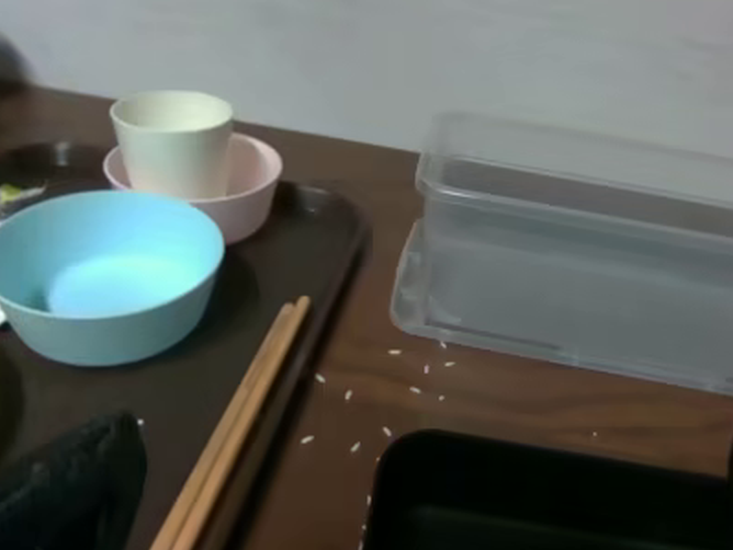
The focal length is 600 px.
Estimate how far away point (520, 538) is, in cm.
26.5
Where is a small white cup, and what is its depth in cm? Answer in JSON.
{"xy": [160, 142], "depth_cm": 36.5}
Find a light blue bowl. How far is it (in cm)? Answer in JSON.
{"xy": [98, 263], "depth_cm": 35.9}
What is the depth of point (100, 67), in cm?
62.0
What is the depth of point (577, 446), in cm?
31.5
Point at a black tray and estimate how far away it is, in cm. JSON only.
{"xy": [294, 262], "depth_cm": 41.6}
